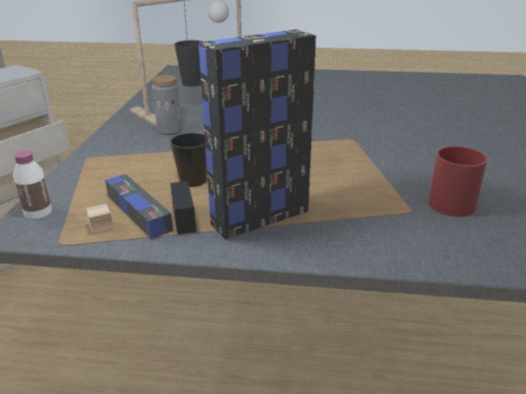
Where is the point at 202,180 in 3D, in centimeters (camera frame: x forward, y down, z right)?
(105.7, -3.5, -12.5)

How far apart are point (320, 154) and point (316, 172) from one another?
0.095 m

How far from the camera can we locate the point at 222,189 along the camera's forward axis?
83.9 centimetres

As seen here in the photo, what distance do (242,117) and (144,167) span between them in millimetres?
412

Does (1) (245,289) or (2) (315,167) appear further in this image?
(1) (245,289)

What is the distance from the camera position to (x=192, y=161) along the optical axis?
1.018 m

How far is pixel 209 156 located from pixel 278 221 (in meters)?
0.182

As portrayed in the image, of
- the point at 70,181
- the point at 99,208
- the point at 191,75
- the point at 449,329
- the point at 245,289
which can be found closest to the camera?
the point at 99,208

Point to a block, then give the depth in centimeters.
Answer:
(99,218), 89.4 centimeters

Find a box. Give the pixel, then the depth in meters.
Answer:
(140, 206), 0.913 meters

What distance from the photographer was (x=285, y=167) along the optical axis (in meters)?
0.889

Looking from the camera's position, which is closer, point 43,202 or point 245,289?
point 43,202

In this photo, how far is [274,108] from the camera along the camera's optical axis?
824 mm

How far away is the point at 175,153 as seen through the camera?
101.8 centimetres

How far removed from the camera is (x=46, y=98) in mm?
1939

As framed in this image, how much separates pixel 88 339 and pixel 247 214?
41.53 inches

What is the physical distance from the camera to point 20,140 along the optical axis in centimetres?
177.8

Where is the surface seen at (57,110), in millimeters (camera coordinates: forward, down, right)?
(3612, -611, -1444)

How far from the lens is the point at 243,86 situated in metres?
0.777
